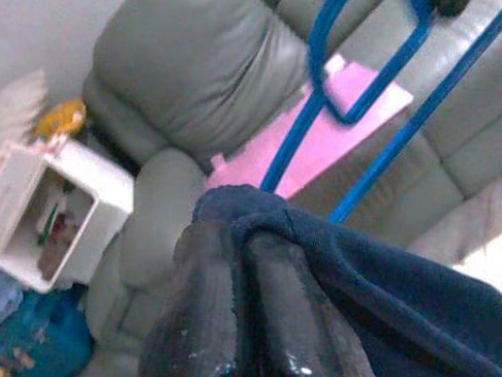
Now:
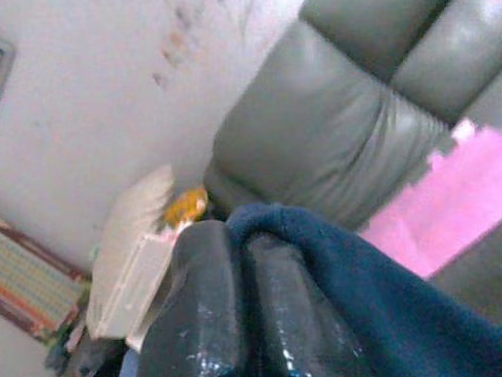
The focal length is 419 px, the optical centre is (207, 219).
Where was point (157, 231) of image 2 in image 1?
[27, 144]
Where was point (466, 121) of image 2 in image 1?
[337, 56]
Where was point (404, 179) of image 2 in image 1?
[282, 105]
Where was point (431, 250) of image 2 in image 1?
[298, 172]
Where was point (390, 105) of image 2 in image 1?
[275, 30]
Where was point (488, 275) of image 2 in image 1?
[341, 195]
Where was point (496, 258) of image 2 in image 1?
[349, 181]
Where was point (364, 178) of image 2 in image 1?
[244, 102]
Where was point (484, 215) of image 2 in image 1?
[345, 141]
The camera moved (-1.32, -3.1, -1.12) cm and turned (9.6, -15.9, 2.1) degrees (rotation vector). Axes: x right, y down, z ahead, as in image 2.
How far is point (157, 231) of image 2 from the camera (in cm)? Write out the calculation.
Match in image 1: (27, 144)
Lens distortion: small
Corrected for the turn = (27, 144) rotated by (-9.6, 15.9, -2.1) degrees = (154, 222)
Parallax in y = 222 − 231 = -9 px, too small to triangulate
Depth ≈ 144.3 cm
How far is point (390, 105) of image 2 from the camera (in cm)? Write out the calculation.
Match in image 1: (275, 30)
Lens distortion: small
Corrected for the turn = (275, 30) rotated by (-9.6, 15.9, -2.1) degrees = (389, 93)
Parallax in y = 93 − 105 = -12 px
Pixels from centre = 93 − 219 = -126 px
Depth = (focal length × move down − pixels from centre × move ahead) / parallax = (419 × (-3.1) − (-126) × (-1.12)) / (-12) = (-1298.9 − 141.12) / (-12) = -1440.02 / (-12) = 120.0 cm
